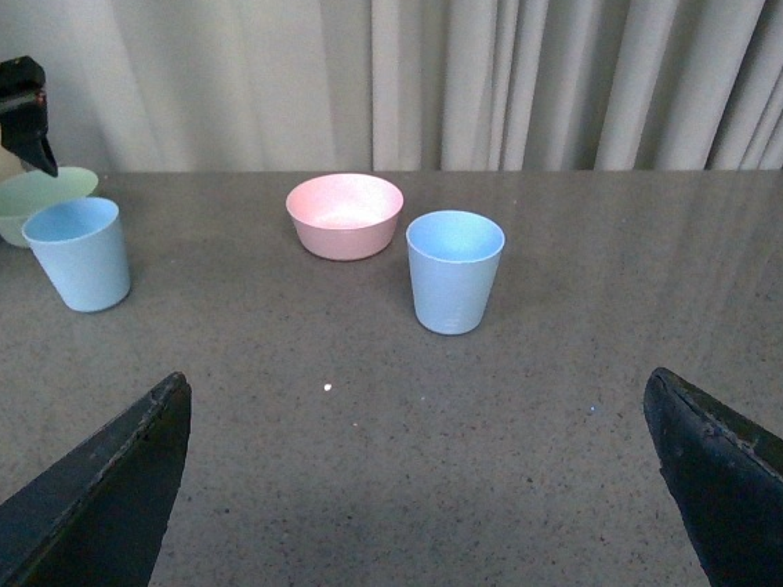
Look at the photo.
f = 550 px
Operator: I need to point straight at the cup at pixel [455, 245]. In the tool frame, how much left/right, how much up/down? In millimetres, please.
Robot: It's 64 mm right and 157 mm down in the gripper's frame.
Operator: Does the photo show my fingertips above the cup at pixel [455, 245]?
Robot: No.
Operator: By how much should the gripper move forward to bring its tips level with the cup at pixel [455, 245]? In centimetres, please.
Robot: About 34.6 cm along the axis.
